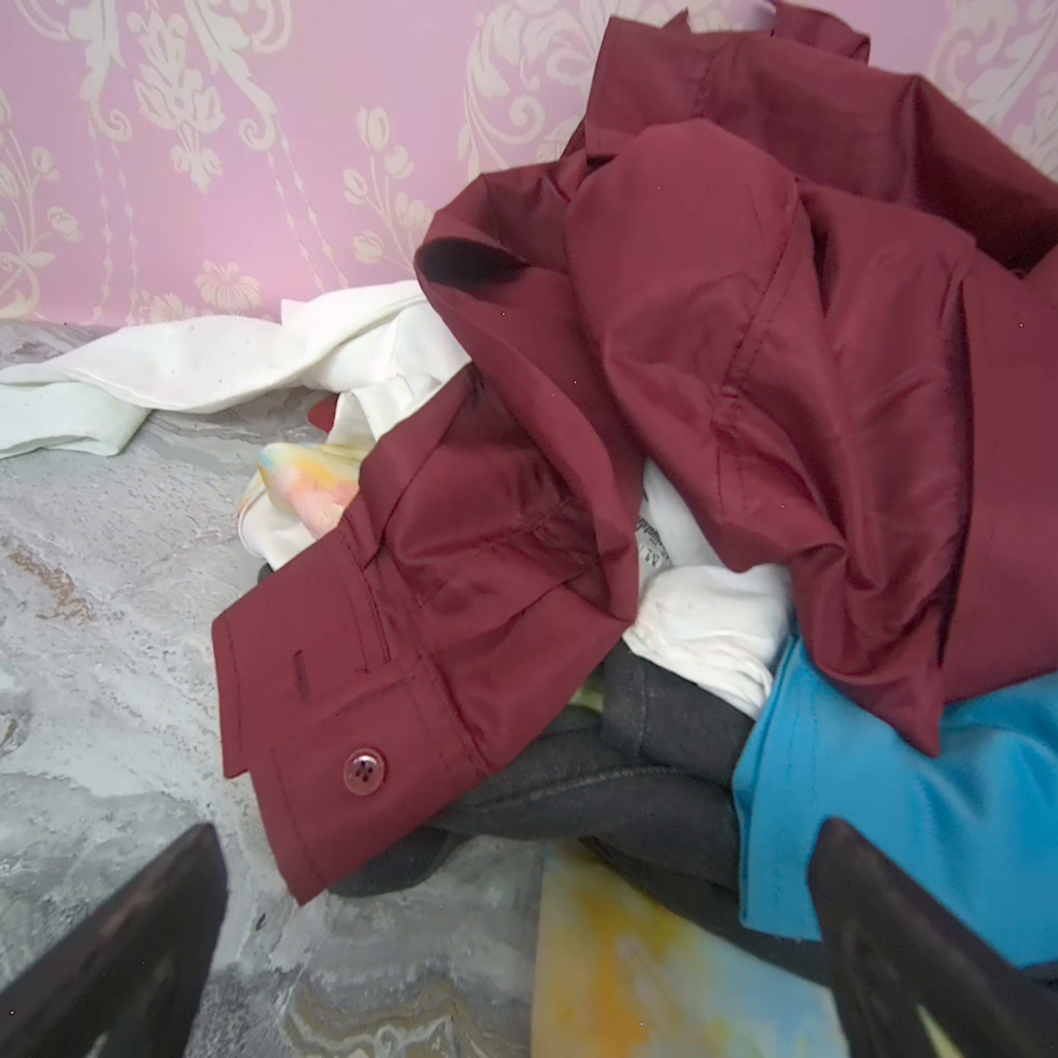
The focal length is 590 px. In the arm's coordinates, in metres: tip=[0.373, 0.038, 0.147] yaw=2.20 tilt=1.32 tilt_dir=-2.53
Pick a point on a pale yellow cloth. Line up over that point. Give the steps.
Pale yellow cloth: pixel (651, 972)
Spot straight below the gripper: (491, 1039)
Offset right in the image ≈ 0.044 m
Offset up in the image ≈ 0.008 m
Image right, in the arm's axes = (cos(yaw), sin(yaw)) = (cos(2.20), sin(2.20)) = (-0.589, 0.808)
Image up, in the arm's axes = (-sin(yaw), cos(yaw)) = (-0.808, -0.589)
Move = offset right × image right + offset up × image up = 0.044 × (-0.589, 0.808) + 0.008 × (-0.808, -0.589) = (-0.032, 0.031) m
Target = tip + move = (0.373, 0.038) + (-0.032, 0.031) = (0.341, 0.069) m
Distance to move = √((-0.032)² + 0.031²) = 0.045 m
Already lined up (within 0.02 m)? 0.045 ≥ 0.02, so no
